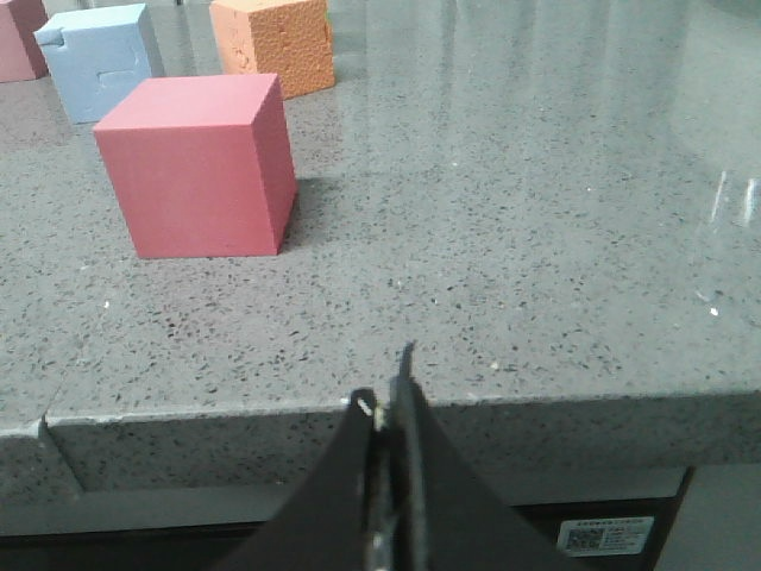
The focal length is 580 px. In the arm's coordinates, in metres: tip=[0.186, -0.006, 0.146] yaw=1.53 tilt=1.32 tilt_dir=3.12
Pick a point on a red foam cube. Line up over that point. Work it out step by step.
Red foam cube: pixel (200, 162)
Going straight down, the gripper lands at: (409, 557)
Gap right in the picture ≈ -0.073 m
Gap up in the picture ≈ 0.135 m
Picture right, in the arm's axes = (cos(yaw), sin(yaw)) = (cos(1.53), sin(1.53)) = (0.041, 0.999)
Picture up, in the arm's axes = (-sin(yaw), cos(yaw)) = (-0.999, 0.041)
Move = gap right * picture right + gap up * picture up = -0.073 * (0.041, 0.999) + 0.135 * (-0.999, 0.041) = (-0.138, -0.067) m
New position = tip + move = (0.186, -0.006) + (-0.138, -0.067) = (0.048, -0.073) m
Distance to move = sqrt((-0.138)^2 + (-0.067)^2) = 0.153 m
Already lined up (within 0.02 m)? 0.153 >= 0.02, so no
